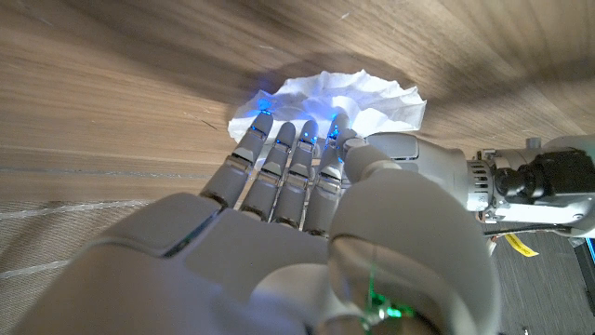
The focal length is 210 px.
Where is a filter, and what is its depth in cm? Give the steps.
Pixel: (373, 98)
Edge pixels: (238, 108), (423, 100)
Apparent size = sqrt((423 - 238)**2 + (108 - 100)**2) = 185 px
True size ~ 15.0 cm
Distance from the camera = focal length * true size / apparent size = 210 * 15.0 / 185 = 17.0 cm
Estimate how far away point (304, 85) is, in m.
0.146
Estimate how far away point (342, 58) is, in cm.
13.6
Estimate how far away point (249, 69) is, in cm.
14.0
